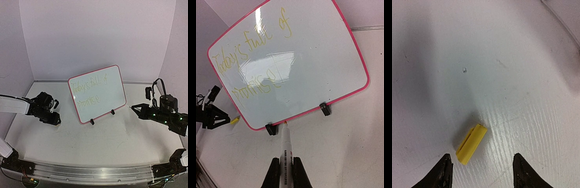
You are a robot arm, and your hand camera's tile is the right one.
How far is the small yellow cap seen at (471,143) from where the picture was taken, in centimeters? About 12.0cm.
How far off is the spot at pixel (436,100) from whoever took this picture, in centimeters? I'd say 12.1cm.
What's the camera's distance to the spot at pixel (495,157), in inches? Around 5.2in.
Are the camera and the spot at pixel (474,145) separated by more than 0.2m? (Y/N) N
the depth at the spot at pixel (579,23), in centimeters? About 16.4cm.
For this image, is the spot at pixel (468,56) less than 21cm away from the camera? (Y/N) Y
